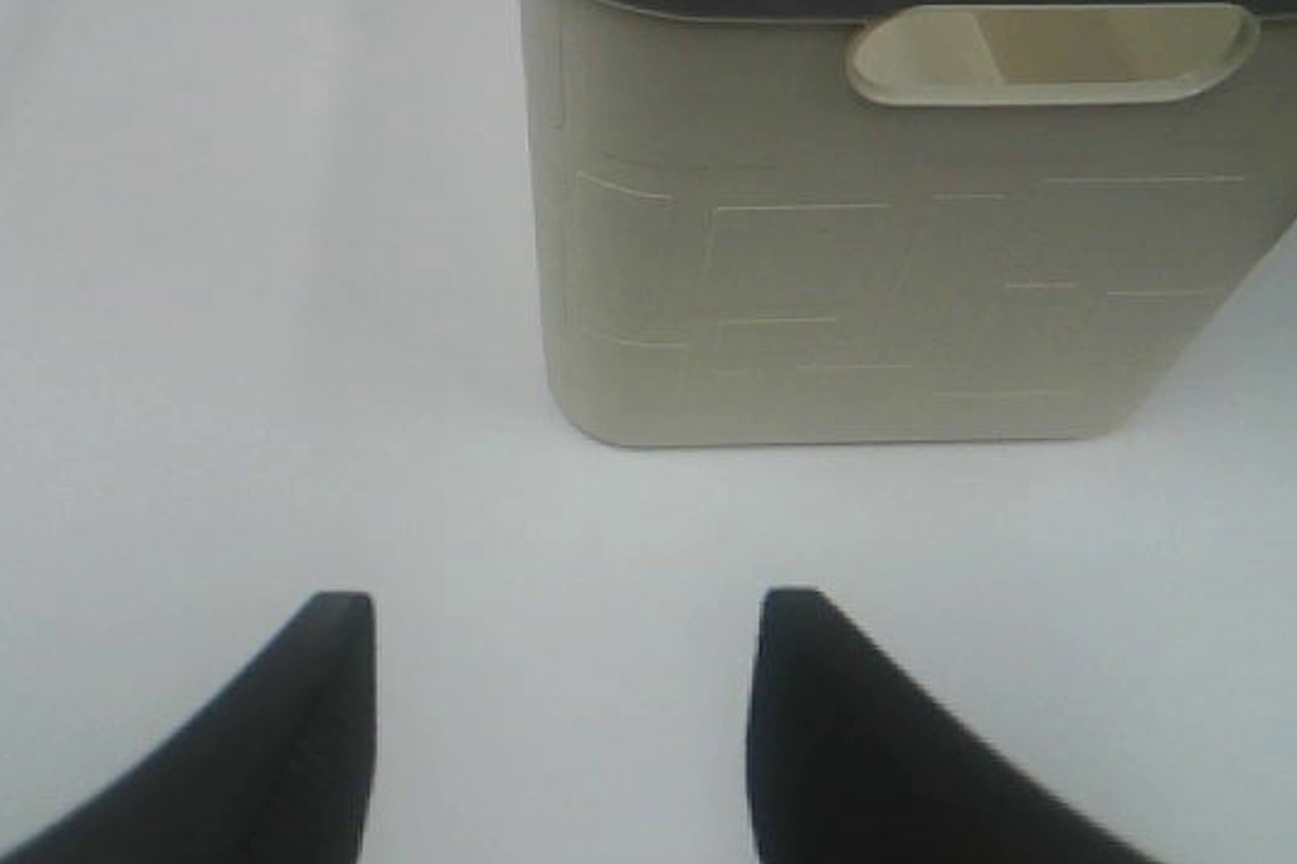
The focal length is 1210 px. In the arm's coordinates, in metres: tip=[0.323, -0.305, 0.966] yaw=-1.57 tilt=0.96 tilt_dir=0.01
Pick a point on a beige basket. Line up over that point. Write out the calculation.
Beige basket: at (879, 310)
Spot straight below the gripper: below the image
Gap right in the image: about 0.089 m
Gap up in the image: about 0.153 m
Image right, in the arm's axes = (cos(yaw), sin(yaw)) = (cos(-1.57), sin(-1.57)) = (0.001, -1.000)
Image up, in the arm's axes = (-sin(yaw), cos(yaw)) = (1.000, 0.001)
Move = gap right * image right + gap up * image up = 0.089 * (0.001, -1.000) + 0.153 * (1.000, 0.001) = (0.153, -0.089) m
Target = tip + move = (0.323, -0.305) + (0.153, -0.089) = (0.476, -0.394) m
Distance to move = sqrt(0.153^2 + (-0.089)^2) = 0.177 m
Lined up already (within 0.02 m)? 0.177 >= 0.02, so no
